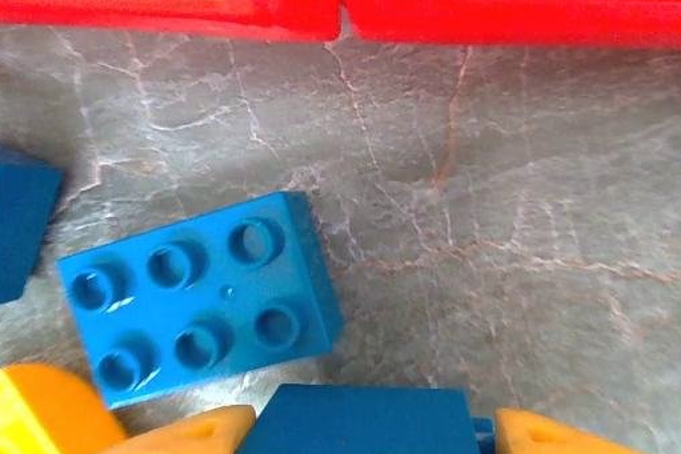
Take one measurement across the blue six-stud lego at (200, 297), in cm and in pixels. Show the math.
True size ≈ 3.1 cm
Opposite edges: (178, 223), (225, 377)
Size in the image = √((225 - 178)² + (377 - 223)²) = 161 px
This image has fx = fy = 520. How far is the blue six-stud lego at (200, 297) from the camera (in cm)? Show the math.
Distance from the camera = focal length · true size / size in the image = 520 · 3.1 / 161 = 10.0 cm
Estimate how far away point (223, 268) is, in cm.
9.8
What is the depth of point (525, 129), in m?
0.111
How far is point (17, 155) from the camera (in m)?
0.110
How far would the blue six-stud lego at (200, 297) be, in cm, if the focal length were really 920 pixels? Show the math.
Distance from the camera = focal length · true size / size in the image = 920 · 3.1 / 161 = 17.7 cm
